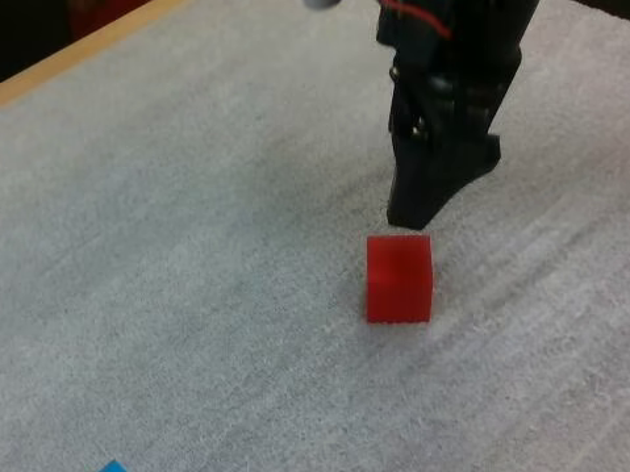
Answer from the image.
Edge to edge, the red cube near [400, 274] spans 0.034 meters.
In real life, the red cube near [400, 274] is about 0.049 meters long.
